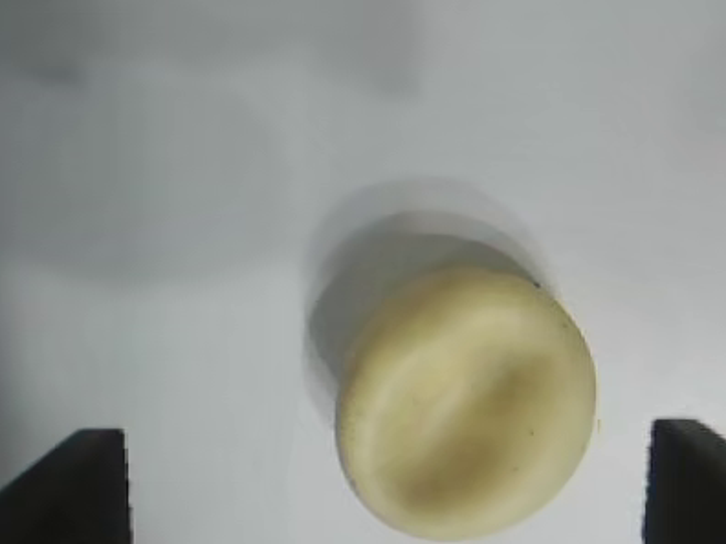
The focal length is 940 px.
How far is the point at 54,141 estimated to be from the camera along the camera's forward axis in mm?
237

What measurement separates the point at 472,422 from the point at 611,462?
0.051 m

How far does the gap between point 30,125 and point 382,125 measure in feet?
0.290

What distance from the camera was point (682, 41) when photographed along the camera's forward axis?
22.5 cm

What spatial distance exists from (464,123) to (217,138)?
0.061 m

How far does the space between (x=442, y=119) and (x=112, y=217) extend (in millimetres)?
87

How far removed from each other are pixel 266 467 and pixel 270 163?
0.078 metres

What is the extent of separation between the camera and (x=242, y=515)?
0.248 metres

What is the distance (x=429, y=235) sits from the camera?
234 mm

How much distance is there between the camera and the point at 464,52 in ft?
0.742

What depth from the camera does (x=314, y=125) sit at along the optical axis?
0.756 ft

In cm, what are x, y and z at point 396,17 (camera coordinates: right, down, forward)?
(0.8, -6.1, 22.5)

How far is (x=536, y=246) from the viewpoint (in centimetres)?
23.5

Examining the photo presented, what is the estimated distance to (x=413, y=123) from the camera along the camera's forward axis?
0.229 m

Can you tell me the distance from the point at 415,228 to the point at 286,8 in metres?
0.062

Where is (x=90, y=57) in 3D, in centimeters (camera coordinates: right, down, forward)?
(-6.7, -5.3, 23.2)

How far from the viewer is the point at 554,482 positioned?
0.216 metres

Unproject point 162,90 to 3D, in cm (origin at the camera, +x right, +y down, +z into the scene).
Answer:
(-5.0, -4.5, 23.2)
